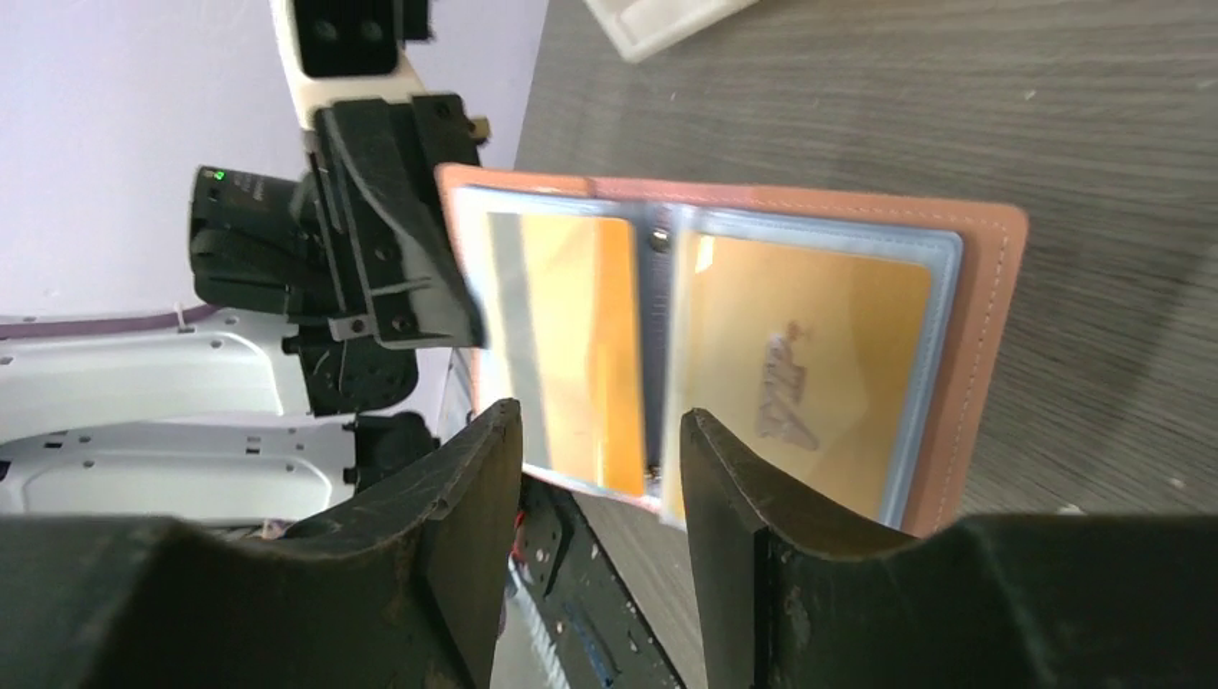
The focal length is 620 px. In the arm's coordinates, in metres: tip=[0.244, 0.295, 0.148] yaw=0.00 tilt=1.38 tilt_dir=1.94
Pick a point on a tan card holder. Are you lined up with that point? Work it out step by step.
Tan card holder: at (987, 223)
Spot straight below the gripper: (948, 447)
Offset right in the picture ≈ 0.070 m
Offset up in the picture ≈ 0.033 m
Picture right, in the arm's axes = (cos(yaw), sin(yaw)) = (cos(0.00), sin(0.00)) = (1.000, 0.000)
Picture up, in the arm's axes = (-sin(yaw), cos(yaw)) = (0.000, 1.000)
Move = offset right × picture right + offset up × picture up = 0.070 × (1.000, 0.000) + 0.033 × (0.000, 1.000) = (0.070, 0.033) m
New position = tip + move = (0.244, 0.295) + (0.070, 0.033) = (0.314, 0.328) m
Distance to move = √(0.070² + 0.033²) = 0.077 m
Lined up (within 0.02 m)? 0.077 ≥ 0.02, so no
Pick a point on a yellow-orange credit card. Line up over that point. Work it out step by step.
Yellow-orange credit card: at (797, 319)
Spot straight below the gripper: (948, 447)
Offset right in the picture ≈ 0.031 m (measured in the arm's xy plane; from this camera angle, the point appears left of the landing spot)
Offset up in the picture ≈ 0.022 m
Picture right, in the arm's axes = (cos(yaw), sin(yaw)) = (cos(0.00), sin(0.00)) = (1.000, 0.000)
Picture up, in the arm's axes = (-sin(yaw), cos(yaw)) = (0.000, 1.000)
Move = offset right × picture right + offset up × picture up = 0.031 × (1.000, 0.000) + 0.022 × (0.000, 1.000) = (0.031, 0.022) m
New position = tip + move = (0.244, 0.295) + (0.031, 0.022) = (0.275, 0.317) m
Distance to move = √(0.031² + 0.022²) = 0.038 m
Lined up to begin with (within 0.02 m)? 0.038 ≥ 0.02, so no
